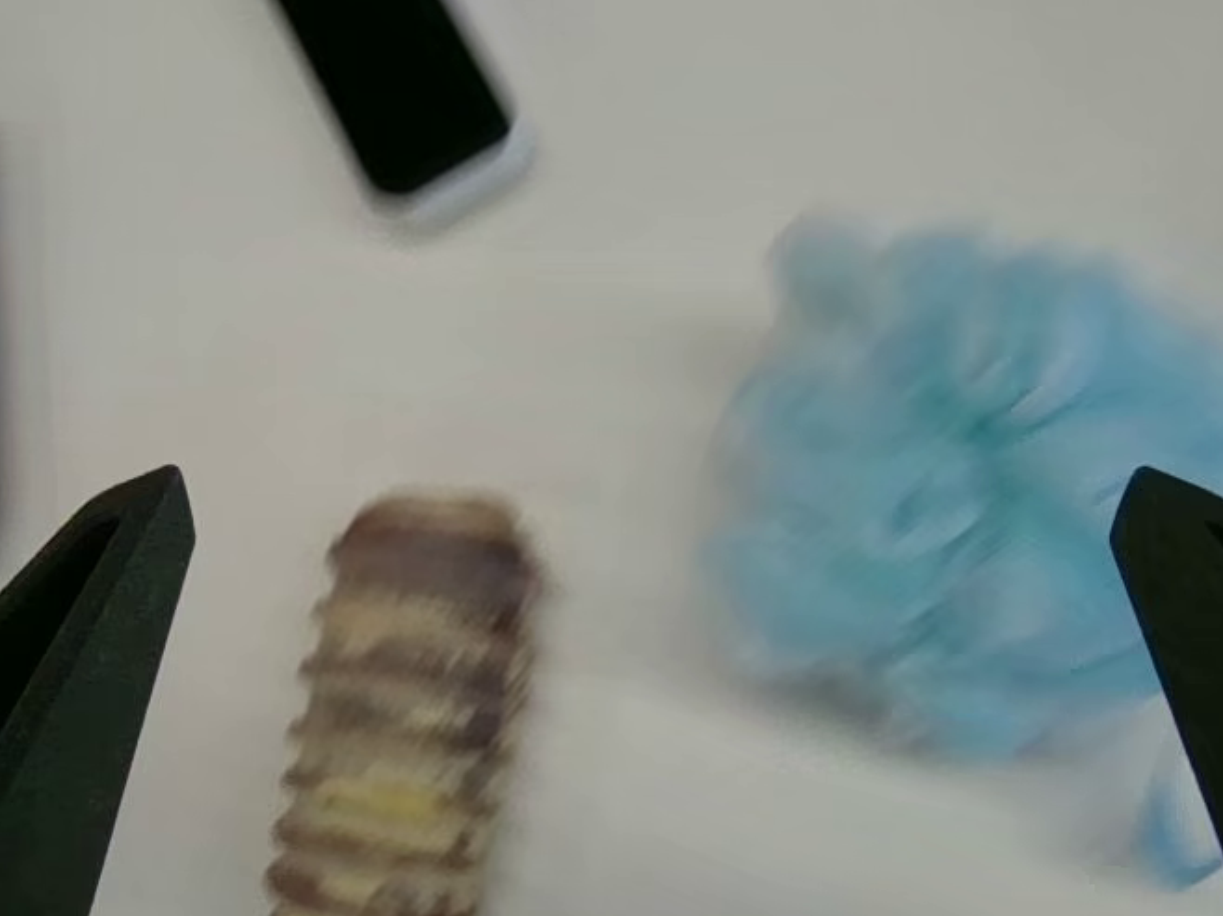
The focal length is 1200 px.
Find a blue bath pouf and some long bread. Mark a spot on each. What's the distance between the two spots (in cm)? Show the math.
Blue bath pouf: at (980, 487), depth: about 29.3 cm
Long bread: at (407, 742), depth: about 36.3 cm
Gap in the image plane: about 16.5 cm
Depth gap = 36.3 - 29.3 = 7.0 cm
Total distance = sqrt(gap in the image plane^2 + depth gap^2) = sqrt(16.5^2 + 7.0^2) = 17.9 cm
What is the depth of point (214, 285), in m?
0.471
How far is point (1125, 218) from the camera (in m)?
0.399
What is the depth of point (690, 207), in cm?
43.3
